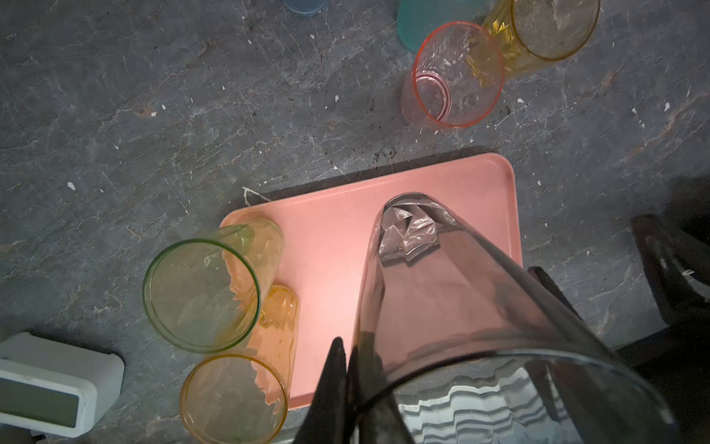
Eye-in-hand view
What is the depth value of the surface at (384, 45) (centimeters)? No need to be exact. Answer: Close to 30 cm.
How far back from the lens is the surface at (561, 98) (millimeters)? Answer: Depth: 323 mm.
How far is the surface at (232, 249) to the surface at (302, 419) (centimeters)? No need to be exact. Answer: I get 32 cm.
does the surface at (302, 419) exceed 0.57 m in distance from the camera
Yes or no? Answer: no
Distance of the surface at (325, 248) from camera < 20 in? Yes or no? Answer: yes
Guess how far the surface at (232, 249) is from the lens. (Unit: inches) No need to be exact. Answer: It's roughly 7 in from the lens.
